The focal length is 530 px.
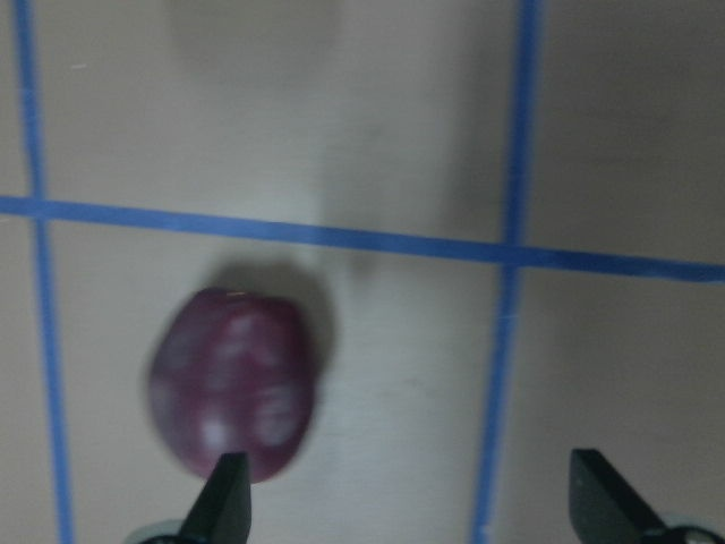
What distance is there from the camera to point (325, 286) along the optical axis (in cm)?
27.0

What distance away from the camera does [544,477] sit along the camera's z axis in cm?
28.7

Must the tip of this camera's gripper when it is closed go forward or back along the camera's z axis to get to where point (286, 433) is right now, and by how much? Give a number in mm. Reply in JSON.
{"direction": "forward", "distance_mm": 78}

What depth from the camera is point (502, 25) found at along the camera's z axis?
23.7 cm

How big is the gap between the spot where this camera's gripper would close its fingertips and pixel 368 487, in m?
0.15

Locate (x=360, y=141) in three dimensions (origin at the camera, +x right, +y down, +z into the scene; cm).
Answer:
(-0.2, -6.4, 25.3)

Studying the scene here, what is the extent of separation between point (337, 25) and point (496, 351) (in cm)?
17.7

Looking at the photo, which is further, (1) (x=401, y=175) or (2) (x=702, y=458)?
(2) (x=702, y=458)

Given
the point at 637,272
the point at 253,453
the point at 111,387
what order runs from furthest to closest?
1. the point at 111,387
2. the point at 637,272
3. the point at 253,453

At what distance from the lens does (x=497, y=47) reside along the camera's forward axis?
240 millimetres

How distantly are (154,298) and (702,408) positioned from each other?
29.2 centimetres

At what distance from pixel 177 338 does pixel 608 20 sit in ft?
0.80

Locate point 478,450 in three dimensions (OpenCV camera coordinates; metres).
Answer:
(0.061, 0.096, 0.285)

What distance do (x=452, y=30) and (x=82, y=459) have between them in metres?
0.30

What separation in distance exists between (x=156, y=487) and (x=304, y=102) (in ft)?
0.76

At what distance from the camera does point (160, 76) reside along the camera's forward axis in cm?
25.2

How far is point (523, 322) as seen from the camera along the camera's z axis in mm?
268

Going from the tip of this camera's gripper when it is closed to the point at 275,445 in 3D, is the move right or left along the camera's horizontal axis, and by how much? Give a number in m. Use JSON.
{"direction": "left", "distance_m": 0.053}

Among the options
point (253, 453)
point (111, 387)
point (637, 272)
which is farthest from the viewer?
point (111, 387)

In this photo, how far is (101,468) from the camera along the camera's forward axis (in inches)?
11.96

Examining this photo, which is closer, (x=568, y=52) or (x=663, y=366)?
(x=568, y=52)

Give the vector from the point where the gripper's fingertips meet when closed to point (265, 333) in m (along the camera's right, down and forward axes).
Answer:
(-0.057, -0.031, 0.075)

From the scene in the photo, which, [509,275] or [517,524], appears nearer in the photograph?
[509,275]

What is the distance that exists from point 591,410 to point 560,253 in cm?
8.7

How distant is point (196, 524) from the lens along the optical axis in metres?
0.11

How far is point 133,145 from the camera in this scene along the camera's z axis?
261 mm

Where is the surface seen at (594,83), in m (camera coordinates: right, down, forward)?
(0.105, -0.087, 0.240)
